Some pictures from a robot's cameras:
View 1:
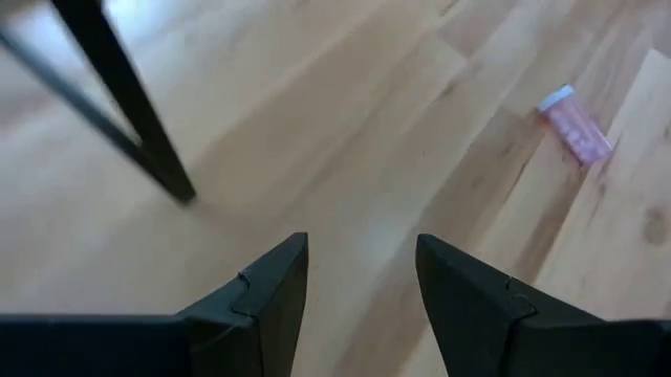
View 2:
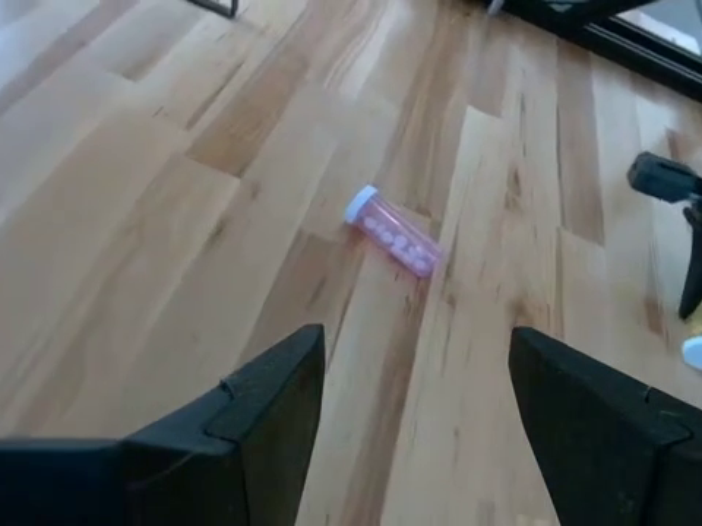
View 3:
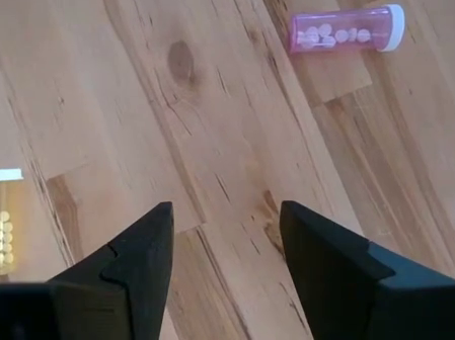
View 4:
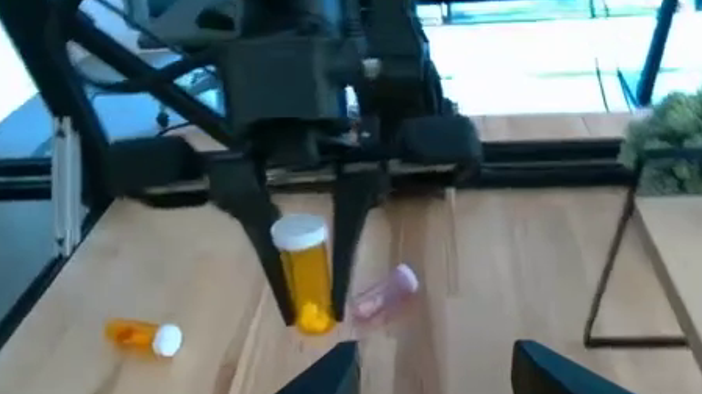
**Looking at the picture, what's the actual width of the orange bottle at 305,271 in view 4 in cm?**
2.2 cm

